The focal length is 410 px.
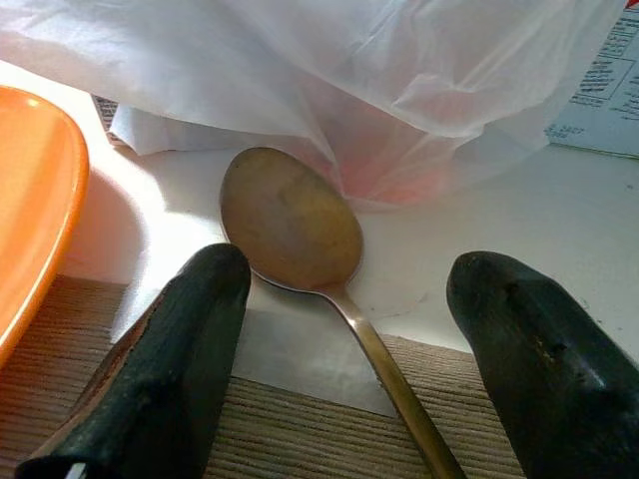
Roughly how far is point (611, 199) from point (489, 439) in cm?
11.9

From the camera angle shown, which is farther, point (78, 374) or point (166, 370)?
point (78, 374)

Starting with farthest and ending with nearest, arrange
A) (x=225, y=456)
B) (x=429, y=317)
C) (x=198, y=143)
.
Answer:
1. (x=198, y=143)
2. (x=429, y=317)
3. (x=225, y=456)

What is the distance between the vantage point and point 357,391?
90 mm

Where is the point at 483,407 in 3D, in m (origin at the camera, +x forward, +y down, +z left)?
(0.088, 0.038, -0.037)

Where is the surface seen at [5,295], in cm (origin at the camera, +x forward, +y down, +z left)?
(8.5, 1.3, 6.7)

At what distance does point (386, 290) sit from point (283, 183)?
4.6 centimetres

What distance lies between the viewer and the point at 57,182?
0.11 metres

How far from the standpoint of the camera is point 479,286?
0.09 metres

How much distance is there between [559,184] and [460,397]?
10.8 centimetres

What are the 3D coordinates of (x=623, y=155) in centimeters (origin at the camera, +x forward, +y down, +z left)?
(17.3, -3.5, -13.3)

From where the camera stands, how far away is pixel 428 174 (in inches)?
4.82

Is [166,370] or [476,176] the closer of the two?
[166,370]

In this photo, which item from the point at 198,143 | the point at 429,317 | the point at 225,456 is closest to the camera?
the point at 225,456

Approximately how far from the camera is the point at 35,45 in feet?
0.26

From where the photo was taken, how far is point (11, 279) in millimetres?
88

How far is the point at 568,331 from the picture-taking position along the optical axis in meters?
0.06

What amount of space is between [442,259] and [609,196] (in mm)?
84

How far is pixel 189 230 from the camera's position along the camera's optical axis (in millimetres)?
123

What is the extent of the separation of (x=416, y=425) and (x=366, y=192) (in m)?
0.07

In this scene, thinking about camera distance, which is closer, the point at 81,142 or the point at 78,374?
the point at 78,374

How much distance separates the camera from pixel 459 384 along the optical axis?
0.302 ft

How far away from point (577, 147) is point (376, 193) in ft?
0.37
